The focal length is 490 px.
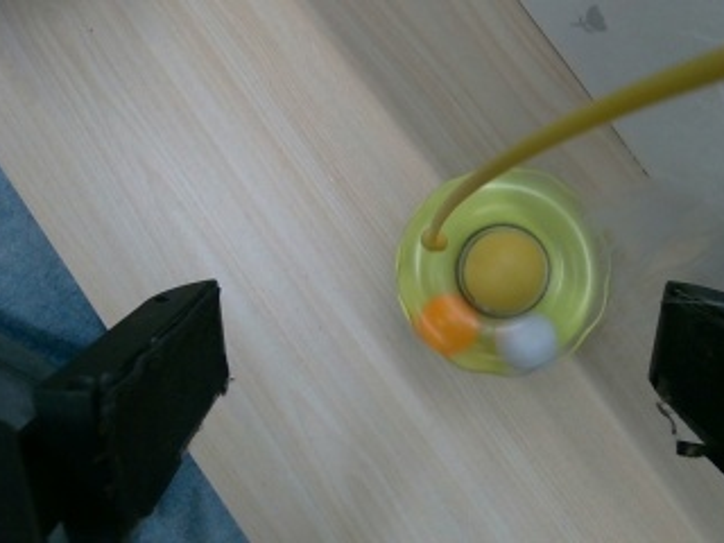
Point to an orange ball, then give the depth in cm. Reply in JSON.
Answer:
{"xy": [444, 324], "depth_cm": 19.7}

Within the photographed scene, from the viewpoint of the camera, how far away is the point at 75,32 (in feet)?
0.917

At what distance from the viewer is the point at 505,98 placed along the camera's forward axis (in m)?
0.246

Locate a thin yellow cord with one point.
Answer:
(641,91)

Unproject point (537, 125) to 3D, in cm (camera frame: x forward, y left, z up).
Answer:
(24.3, -8.9, 7.4)

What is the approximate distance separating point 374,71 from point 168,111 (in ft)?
0.370

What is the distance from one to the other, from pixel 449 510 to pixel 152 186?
229 millimetres

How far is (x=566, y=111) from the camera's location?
0.790 feet

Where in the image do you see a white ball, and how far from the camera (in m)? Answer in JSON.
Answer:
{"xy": [526, 340], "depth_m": 0.191}

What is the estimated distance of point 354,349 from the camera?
0.833ft

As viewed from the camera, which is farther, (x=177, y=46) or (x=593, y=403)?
(x=177, y=46)

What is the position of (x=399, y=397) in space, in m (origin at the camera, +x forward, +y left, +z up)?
(0.250, -0.019, -0.064)

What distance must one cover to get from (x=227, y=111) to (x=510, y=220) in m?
0.163

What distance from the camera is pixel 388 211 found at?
9.96 inches

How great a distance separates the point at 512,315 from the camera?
0.623 ft

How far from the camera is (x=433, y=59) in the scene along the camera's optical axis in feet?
0.824

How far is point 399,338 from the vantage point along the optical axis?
0.251 meters

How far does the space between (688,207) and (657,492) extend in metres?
0.142

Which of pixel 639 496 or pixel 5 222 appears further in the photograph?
pixel 5 222

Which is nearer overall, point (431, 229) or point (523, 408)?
point (431, 229)
